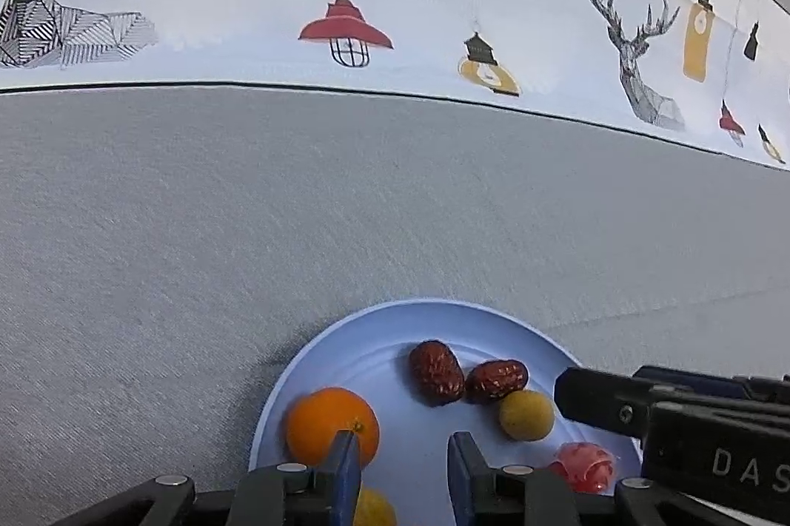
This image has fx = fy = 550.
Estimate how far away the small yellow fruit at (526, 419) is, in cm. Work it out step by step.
True span ~ 2.6 cm
Edges: (526, 389), (526, 442)
Span in the image = 442 - 389 = 53 px
Distance from the camera = focal length * true span / span in the image = 550 * 2.6 / 53 = 27.0 cm
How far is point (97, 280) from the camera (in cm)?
23.5
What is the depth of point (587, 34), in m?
0.539
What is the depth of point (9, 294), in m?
0.210
